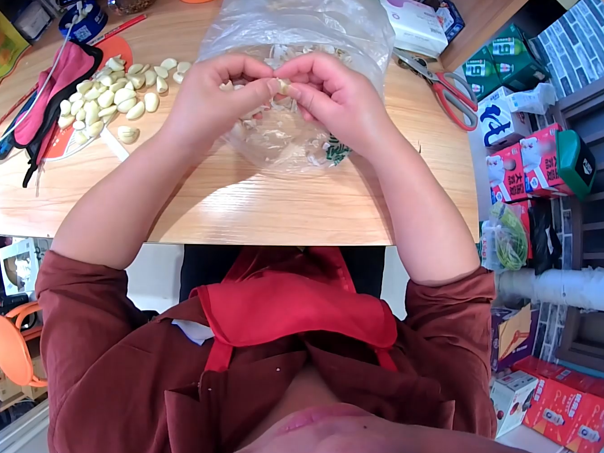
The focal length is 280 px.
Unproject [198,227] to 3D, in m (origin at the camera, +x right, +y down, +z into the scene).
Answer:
(-0.115, 0.001, 0.294)

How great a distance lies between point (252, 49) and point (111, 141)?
0.720ft

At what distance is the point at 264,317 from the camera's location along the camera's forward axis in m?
0.263

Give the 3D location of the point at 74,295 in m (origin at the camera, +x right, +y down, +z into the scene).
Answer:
(-0.208, 0.066, 0.186)

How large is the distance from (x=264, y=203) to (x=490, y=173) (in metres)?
1.408

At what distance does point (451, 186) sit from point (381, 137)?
0.180 metres

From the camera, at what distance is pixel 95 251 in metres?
0.213

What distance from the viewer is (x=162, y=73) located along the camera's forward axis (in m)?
0.288

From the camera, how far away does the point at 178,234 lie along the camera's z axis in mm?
288

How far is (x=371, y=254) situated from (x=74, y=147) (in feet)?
1.895

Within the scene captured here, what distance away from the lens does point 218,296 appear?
0.940 feet

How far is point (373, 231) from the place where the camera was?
1.068 ft

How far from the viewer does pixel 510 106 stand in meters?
0.967

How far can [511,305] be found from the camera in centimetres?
110.4

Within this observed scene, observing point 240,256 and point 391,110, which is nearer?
point 391,110

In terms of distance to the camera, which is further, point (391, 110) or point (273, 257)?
point (273, 257)

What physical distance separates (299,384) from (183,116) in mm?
246

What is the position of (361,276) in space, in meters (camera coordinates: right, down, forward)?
(0.128, 0.106, 0.577)

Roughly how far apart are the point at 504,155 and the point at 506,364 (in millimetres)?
1027

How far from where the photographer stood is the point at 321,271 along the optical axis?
1.746 feet
